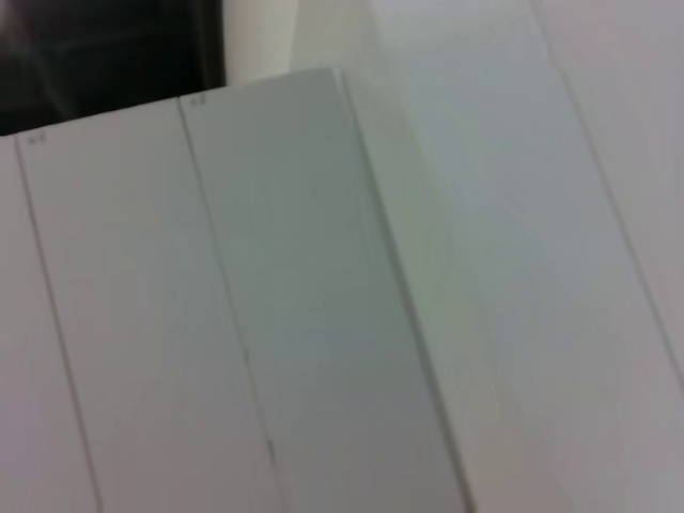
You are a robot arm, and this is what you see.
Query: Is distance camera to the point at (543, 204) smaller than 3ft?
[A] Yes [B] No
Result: A
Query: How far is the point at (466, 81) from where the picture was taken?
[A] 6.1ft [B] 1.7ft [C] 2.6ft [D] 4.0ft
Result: C
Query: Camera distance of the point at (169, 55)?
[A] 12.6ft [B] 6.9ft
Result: A
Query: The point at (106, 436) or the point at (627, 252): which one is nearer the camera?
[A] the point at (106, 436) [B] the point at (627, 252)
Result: B
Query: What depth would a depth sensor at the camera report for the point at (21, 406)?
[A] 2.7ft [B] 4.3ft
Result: B
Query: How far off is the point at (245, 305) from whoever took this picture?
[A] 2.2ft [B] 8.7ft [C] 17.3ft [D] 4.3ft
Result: D
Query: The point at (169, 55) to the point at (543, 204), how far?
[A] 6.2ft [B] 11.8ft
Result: B
